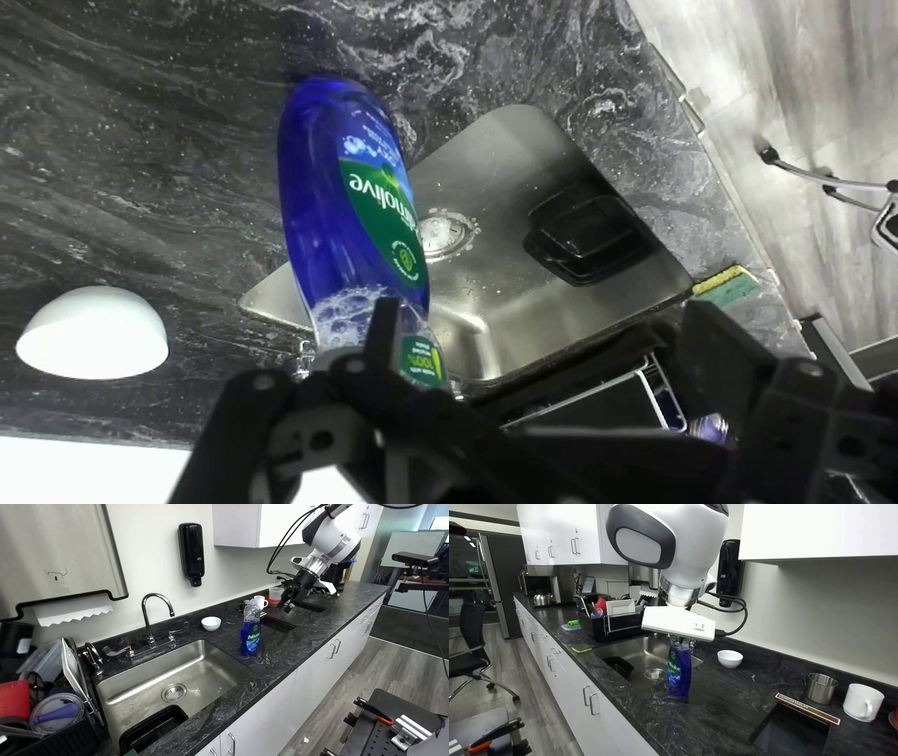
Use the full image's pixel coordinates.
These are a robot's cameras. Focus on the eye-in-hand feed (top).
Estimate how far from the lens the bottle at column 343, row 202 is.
Somewhere near 27.4cm.
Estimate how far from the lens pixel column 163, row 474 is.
Somewhere near 55.3cm.
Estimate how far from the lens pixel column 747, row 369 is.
Somewhere near 12.7cm.
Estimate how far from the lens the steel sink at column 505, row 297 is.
Somewhere near 94.5cm.
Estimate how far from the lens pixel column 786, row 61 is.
Somewhere near 165.8cm.
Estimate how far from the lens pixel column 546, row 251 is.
Somewhere near 78.1cm.
